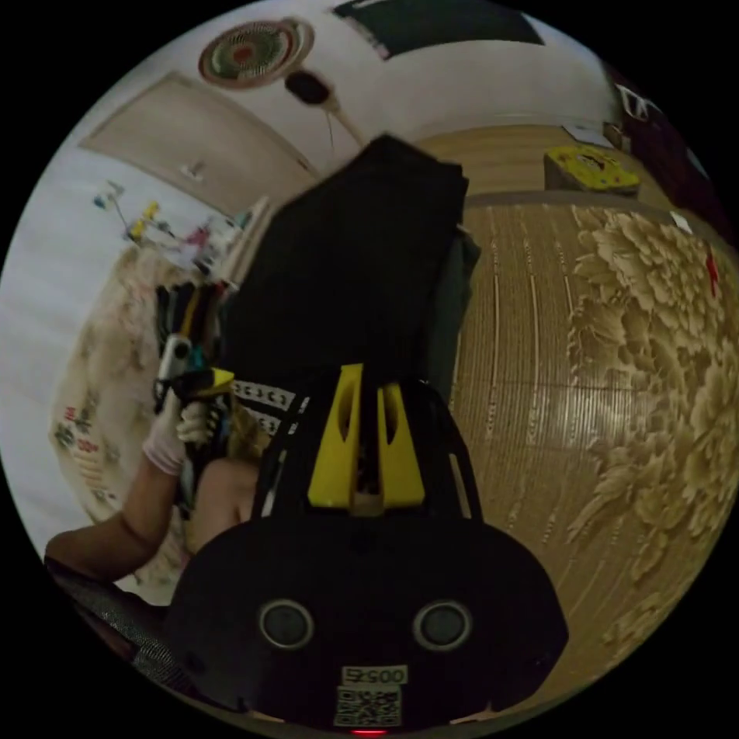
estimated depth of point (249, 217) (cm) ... 107.8
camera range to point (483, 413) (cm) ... 28.2
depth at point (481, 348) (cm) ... 30.1
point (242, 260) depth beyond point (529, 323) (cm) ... 77.5
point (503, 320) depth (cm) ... 29.0
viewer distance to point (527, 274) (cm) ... 27.7
